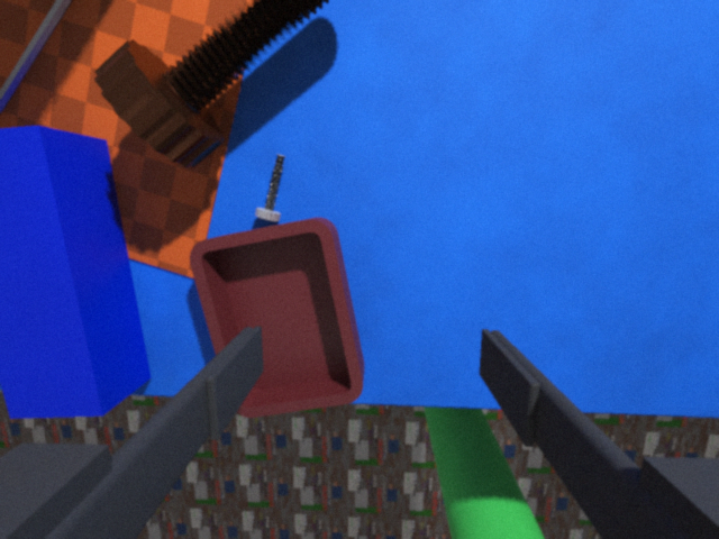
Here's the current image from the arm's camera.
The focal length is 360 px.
Prompt: What is the full left/right, up/down, forward/back move of the jaws toward the hex key seen at column 33, row 51?
Response: Looks like 0.160m left, 0.124m up and 0.057m forward.

Prompt: Give the straight-line distance between the tray seen at column 285, row 312 and the tool tip.
Response: My estimate: 0.074m.

Prompt: Required end-effector translation to the bolt seen at column 193, row 79?
Response: You'd move 0.071m left, 0.101m up and 0.028m forward.

Prompt: how much up/down does the arm need to go, in the end effector's frame, to face the block seen at column 64, row 279 straight on
Response: Go 0.020m up.

